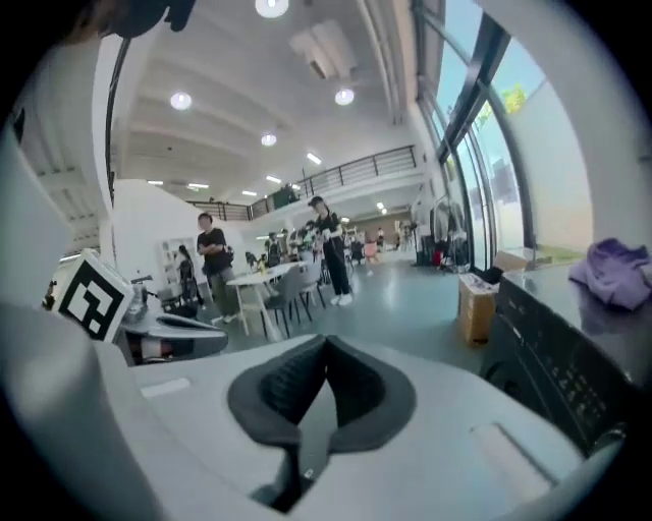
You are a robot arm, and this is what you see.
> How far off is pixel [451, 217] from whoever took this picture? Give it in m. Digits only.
2.4
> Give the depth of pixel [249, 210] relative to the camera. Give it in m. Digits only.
6.2
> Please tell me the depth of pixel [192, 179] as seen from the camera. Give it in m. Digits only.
4.7
